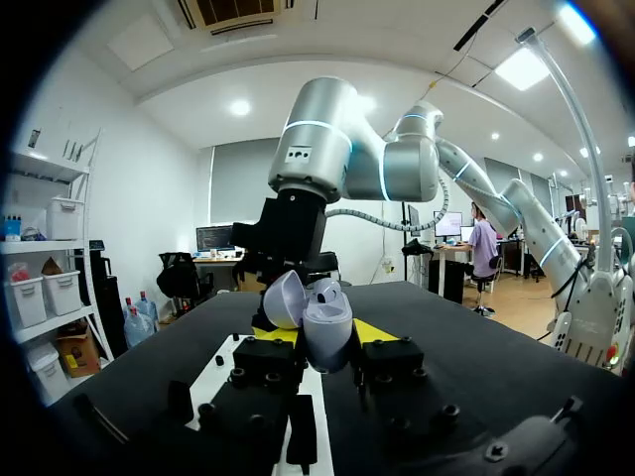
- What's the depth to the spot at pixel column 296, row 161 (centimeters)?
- Around 21.7 cm
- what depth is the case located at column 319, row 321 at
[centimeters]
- Around 9.5 cm
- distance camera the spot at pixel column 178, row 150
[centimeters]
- Around 217.0 cm
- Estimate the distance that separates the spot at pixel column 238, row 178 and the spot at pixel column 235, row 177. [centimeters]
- Around 5.4 cm
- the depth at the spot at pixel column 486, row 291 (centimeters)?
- Around 232.5 cm
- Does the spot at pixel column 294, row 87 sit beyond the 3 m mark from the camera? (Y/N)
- N
